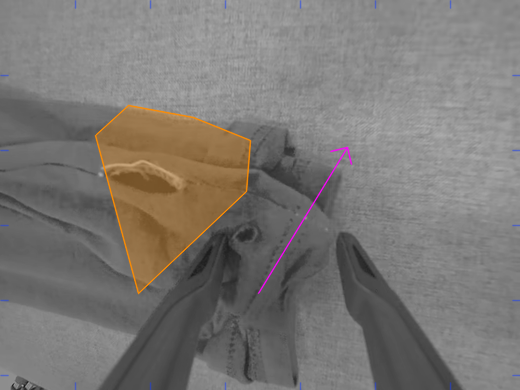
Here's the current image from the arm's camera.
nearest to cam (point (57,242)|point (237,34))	point (237,34)
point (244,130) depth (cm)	10.0
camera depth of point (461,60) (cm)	9.1
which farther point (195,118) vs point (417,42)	point (195,118)
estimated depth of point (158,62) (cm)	12.3
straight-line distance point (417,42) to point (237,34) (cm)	7.1
